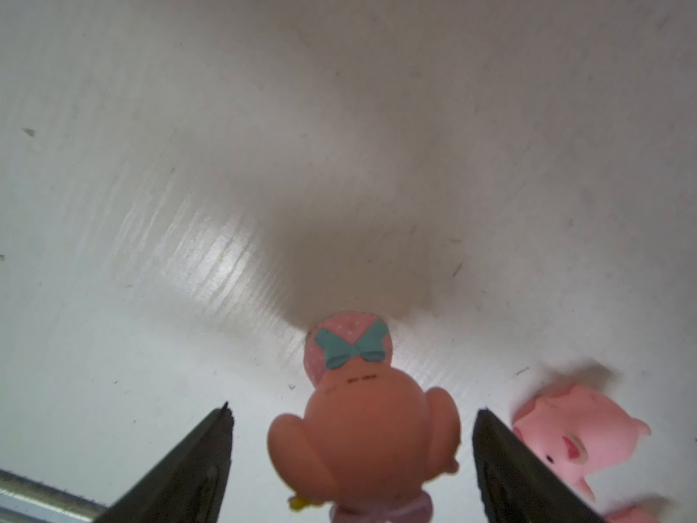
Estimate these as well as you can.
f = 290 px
How deep is the pink piglet relative to the fingertips, in the gripper's pointing direction in cm? Format: JSON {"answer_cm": 1.6}
Camera view: the pink piglet left or right of the gripper? Format: JSON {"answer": "right"}
Up or down in my own frame, to aim at the pink piglet? Format: JSON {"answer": "down"}
sideways offset the peach-pink toy vs gripper
In cm, please. Format: JSON Use signs: + is right. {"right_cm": 0.3}
